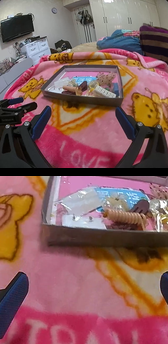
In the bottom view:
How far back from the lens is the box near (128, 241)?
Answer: 0.216 m from the camera.
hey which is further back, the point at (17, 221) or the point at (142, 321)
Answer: The point at (17, 221), it's more distant.
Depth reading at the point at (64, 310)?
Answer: 0.169 m, roughly.
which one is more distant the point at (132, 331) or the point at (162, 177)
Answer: That would be the point at (162, 177).
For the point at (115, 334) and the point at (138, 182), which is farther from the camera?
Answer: It would be the point at (138, 182).
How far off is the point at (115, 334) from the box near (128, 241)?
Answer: Estimated: 0.124 m.
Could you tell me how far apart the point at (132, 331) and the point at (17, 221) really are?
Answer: Roughly 0.223 m.
